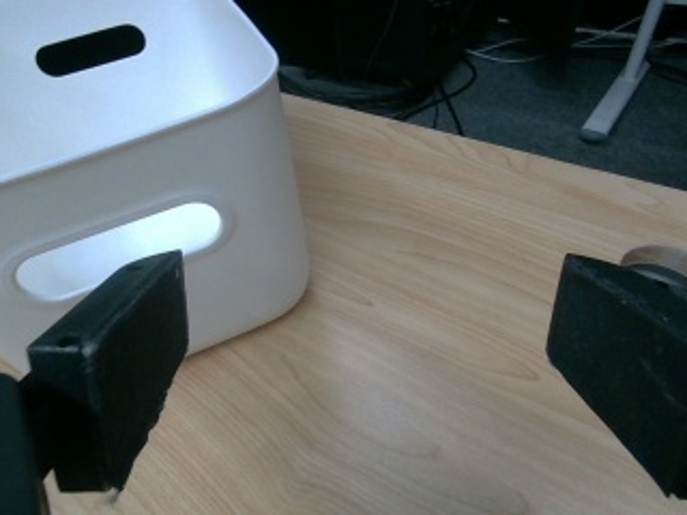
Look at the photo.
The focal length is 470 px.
Query: Not the pixel distance, the real one: how far is the spot at <202, 24> from the spot at <602, 295>? Report lengths in centimetres.
Result: 36.1 cm
Query: How much distance separates the camera from the spot at <181, 468>? Report lengths in centimetres.
Result: 22.6 cm
Query: Who is nearer to the camera, the spot at <602, 295> or the spot at <557, 389>?
Result: The spot at <602, 295>
